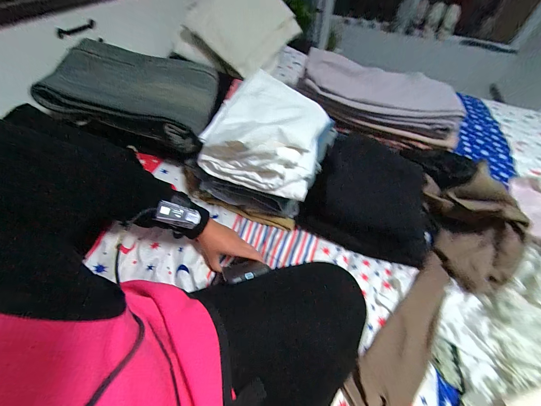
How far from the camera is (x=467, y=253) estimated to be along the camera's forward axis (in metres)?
0.514

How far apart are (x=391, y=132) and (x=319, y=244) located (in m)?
0.414

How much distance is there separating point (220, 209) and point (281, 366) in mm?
369

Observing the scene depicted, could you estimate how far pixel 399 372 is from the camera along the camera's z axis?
403 millimetres

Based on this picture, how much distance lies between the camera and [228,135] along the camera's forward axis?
0.455 m

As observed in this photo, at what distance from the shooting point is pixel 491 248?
49.5 cm

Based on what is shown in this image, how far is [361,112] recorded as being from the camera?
0.701 meters

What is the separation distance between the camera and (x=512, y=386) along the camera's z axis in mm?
378

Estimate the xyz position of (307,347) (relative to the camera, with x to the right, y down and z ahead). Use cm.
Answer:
(6.2, 24.2, 40.0)

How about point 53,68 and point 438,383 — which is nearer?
point 438,383

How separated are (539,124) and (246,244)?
4.133 ft

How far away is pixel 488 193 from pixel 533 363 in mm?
338

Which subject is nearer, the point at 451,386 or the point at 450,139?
the point at 451,386

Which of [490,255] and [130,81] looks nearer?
[490,255]

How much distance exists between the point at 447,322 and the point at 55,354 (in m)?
0.577

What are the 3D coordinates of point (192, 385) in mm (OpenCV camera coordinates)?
(-95, 222, 292)

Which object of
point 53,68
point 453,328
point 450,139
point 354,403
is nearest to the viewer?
point 354,403

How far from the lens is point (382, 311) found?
0.471 metres

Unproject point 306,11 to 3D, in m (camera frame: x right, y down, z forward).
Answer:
(0.205, -1.079, 1.347)

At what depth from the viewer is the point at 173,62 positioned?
63.0 cm

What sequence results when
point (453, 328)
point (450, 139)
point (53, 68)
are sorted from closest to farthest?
point (453, 328) < point (53, 68) < point (450, 139)

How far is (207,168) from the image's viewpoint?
19.56 inches

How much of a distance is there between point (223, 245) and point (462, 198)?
22.74 inches
